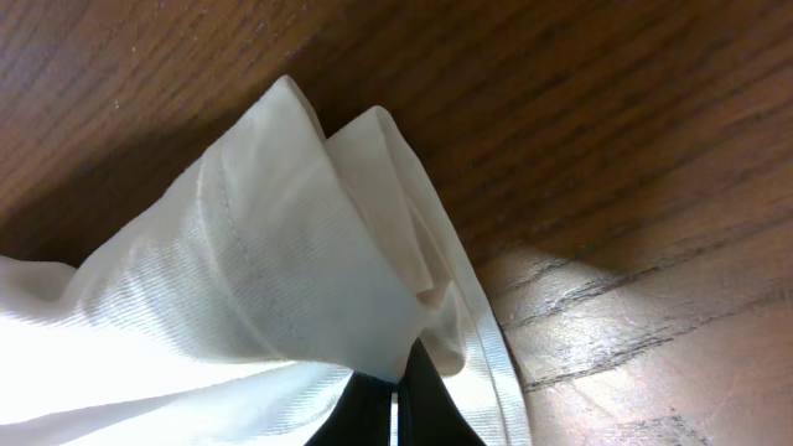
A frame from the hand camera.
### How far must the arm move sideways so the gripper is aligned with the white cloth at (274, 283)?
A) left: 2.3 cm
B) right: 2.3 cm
A

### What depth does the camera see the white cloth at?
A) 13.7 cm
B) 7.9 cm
B

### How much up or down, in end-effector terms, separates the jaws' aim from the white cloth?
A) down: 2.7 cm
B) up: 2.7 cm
B

